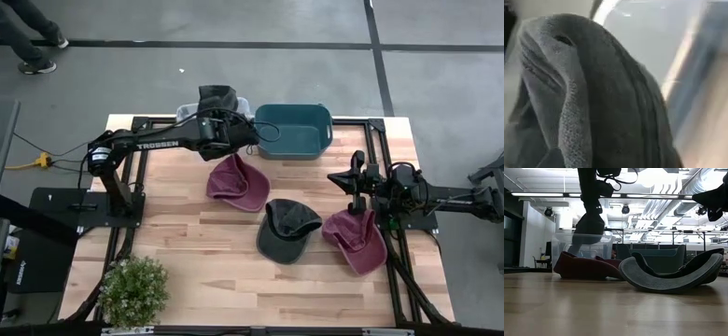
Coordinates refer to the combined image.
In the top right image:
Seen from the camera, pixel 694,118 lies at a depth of 13.7 inches.
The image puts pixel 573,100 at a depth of 4.1 inches.
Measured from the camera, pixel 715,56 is 13.3 inches away.
